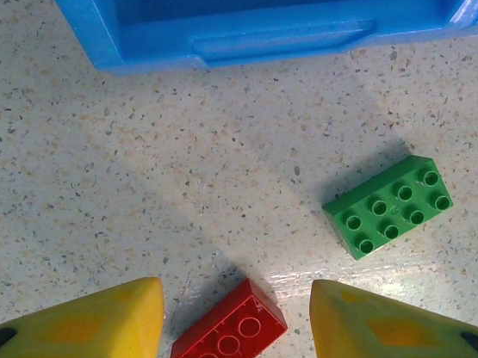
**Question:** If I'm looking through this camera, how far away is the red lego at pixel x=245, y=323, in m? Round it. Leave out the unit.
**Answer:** 0.19

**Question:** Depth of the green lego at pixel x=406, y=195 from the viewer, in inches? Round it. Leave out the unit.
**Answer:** 7

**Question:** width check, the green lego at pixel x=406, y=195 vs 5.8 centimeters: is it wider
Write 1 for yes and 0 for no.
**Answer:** 0

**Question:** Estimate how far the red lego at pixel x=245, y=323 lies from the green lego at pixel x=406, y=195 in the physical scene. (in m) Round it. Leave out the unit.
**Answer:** 0.11

